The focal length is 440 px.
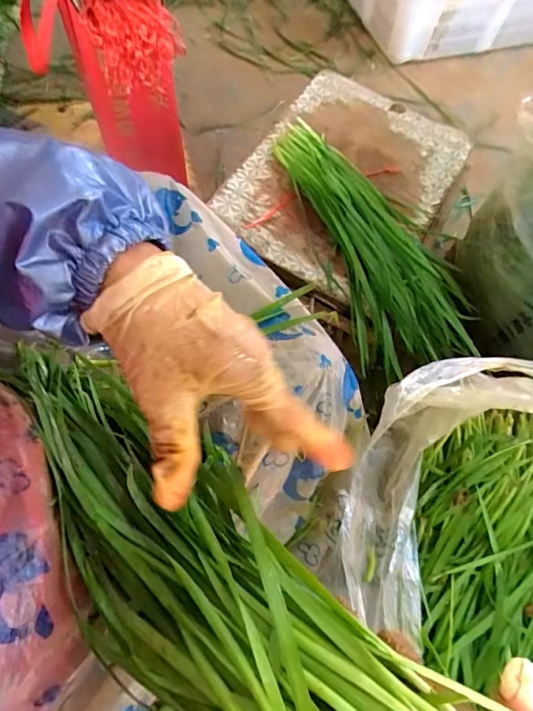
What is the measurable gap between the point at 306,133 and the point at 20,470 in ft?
1.975

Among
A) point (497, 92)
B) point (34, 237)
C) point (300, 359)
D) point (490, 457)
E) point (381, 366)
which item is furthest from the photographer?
point (497, 92)

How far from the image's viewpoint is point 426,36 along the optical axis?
1103 millimetres

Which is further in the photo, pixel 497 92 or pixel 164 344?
pixel 497 92

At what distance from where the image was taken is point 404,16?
1.050 metres

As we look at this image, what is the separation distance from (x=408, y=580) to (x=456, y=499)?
9.7 centimetres

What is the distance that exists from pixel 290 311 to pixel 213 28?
1.037 meters

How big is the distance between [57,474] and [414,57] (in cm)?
133.3

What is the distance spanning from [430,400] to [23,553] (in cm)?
35.6

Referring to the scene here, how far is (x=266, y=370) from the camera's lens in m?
0.223

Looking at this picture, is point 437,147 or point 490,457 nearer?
point 490,457

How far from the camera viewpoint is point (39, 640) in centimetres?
24.3

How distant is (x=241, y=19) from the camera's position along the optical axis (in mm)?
1155

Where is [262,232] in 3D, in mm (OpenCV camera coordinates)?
(-5, -181, 655)

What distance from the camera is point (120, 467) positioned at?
307mm

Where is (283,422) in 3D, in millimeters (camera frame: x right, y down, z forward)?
(9, 35, 231)

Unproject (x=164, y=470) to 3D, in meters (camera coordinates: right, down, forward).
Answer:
(-0.050, 0.056, 0.217)

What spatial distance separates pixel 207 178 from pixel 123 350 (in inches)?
38.63

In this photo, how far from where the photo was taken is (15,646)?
231 millimetres

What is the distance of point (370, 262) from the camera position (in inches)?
25.09

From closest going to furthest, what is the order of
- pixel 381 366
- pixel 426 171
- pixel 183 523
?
pixel 183 523
pixel 381 366
pixel 426 171

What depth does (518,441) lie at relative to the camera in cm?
46.6
